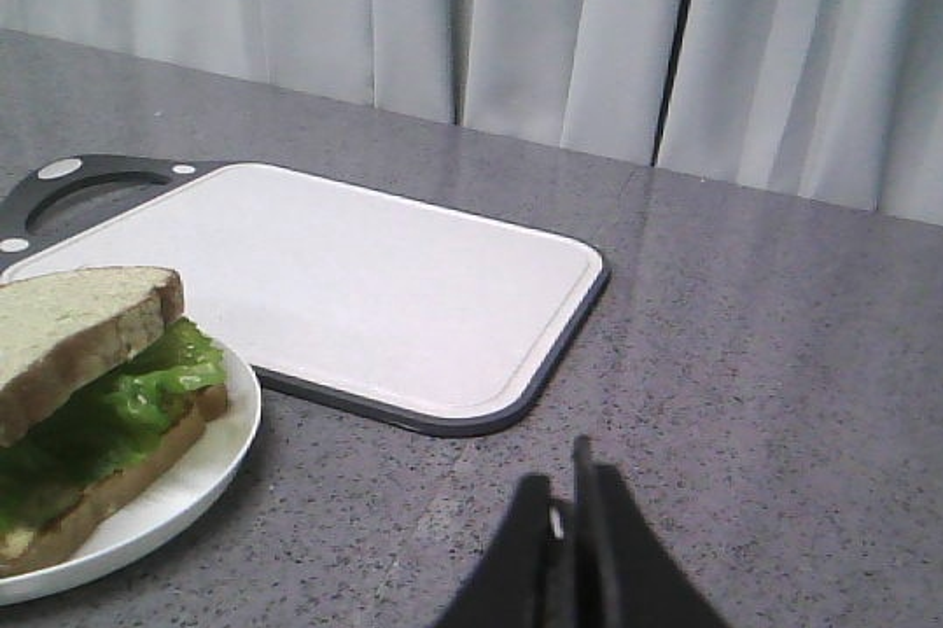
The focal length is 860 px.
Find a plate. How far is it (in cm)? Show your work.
Position in the image: (188, 488)
Edge pixels: (61, 590), (257, 379)
Apparent size = √((257 - 61)² + (590 - 379)²) = 288 px
Physical size ≈ 12.1 cm
Depth = focal length · physical size / apparent size = 860 · 12.1 / 288 = 36.1 cm
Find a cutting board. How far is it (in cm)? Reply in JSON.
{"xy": [413, 314], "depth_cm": 49.6}
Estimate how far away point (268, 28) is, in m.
0.834
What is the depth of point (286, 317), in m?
0.477
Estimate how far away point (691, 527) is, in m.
0.380
